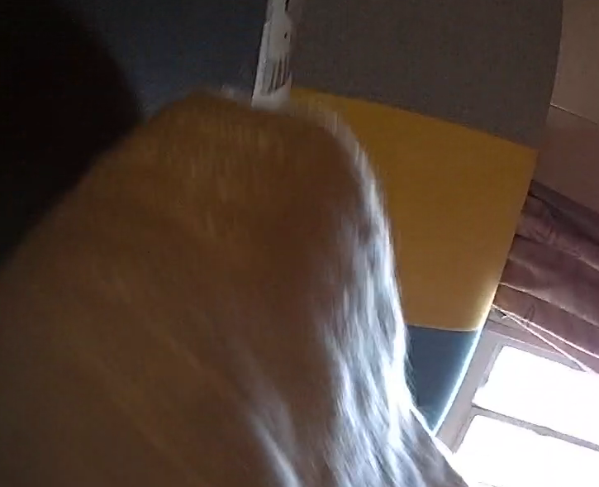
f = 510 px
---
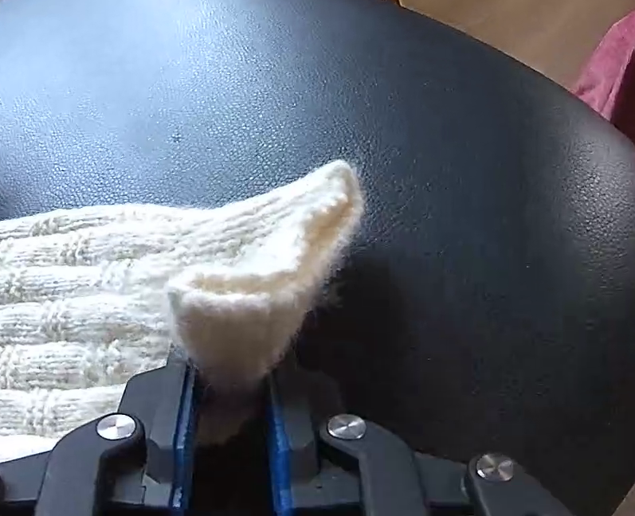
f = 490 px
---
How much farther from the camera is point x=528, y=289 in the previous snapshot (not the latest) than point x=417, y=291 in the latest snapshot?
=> 0.853 m
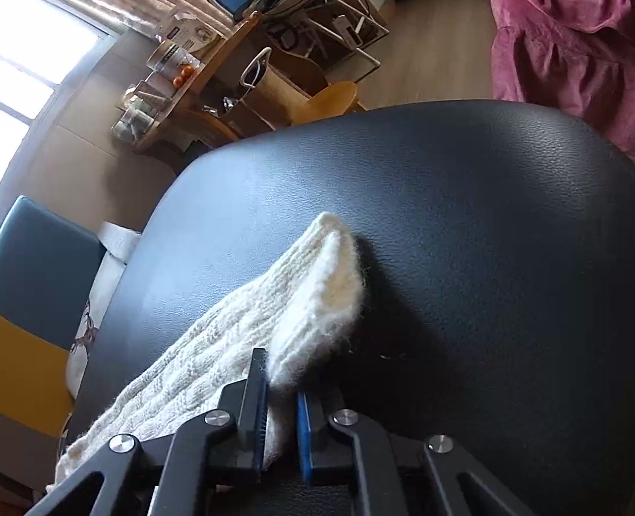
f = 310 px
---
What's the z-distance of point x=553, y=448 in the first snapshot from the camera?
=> 1.302 m
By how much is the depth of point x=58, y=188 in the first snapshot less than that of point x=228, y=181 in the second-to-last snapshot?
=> 0.025 m
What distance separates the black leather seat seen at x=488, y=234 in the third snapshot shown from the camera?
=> 0.110 m
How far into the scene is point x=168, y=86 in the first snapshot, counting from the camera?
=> 0.211 m
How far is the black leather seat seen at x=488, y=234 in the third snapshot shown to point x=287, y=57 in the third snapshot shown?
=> 1.109 m
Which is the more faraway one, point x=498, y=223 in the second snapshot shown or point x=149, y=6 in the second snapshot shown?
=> Point x=149, y=6 in the second snapshot shown
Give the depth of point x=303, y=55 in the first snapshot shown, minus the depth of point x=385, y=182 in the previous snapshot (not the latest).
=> 0.601 m
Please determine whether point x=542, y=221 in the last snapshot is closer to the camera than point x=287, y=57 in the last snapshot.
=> Yep
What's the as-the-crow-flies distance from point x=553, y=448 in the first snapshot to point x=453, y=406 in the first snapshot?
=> 0.369 m
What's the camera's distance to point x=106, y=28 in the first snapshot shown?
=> 0.155 m
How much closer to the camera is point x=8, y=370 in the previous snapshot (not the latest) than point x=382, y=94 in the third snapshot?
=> 0.965 m
